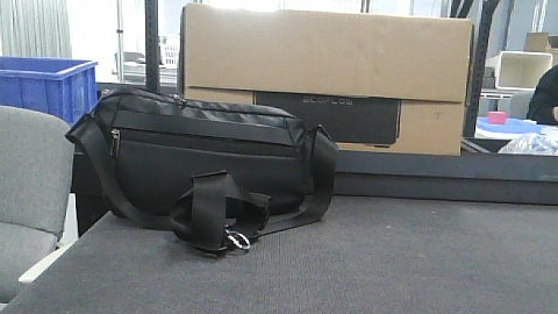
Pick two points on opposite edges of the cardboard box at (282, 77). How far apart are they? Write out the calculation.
Real size ≈ 44.2 cm
Endpoints: (181, 71), (465, 88)
Size in pixels = √((465 - 181)² + (88 - 71)²) = 285 px
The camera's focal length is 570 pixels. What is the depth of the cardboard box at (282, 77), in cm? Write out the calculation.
Depth = focal length · real size / size in pixels = 570 · 44.2 / 285 = 88.4 cm
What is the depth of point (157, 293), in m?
0.550
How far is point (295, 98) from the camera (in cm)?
90.1
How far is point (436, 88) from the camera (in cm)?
90.5
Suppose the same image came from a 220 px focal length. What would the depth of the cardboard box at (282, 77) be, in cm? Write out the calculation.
Depth = focal length · real size / size in pixels = 220 · 44.2 / 285 = 34.1 cm
